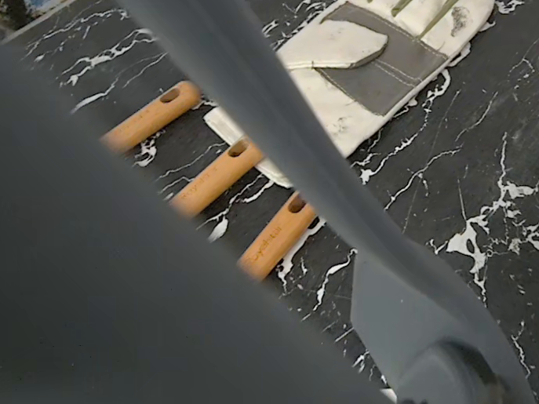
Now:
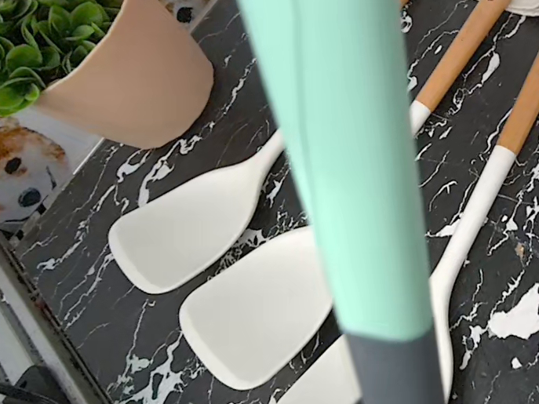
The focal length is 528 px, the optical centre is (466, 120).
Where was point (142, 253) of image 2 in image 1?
out of view
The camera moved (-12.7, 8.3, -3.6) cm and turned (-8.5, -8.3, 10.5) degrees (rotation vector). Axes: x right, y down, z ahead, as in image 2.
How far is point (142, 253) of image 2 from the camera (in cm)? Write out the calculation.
Match in image 1: out of view, so can't triangulate
Depth by eye ≈ 39.2 cm
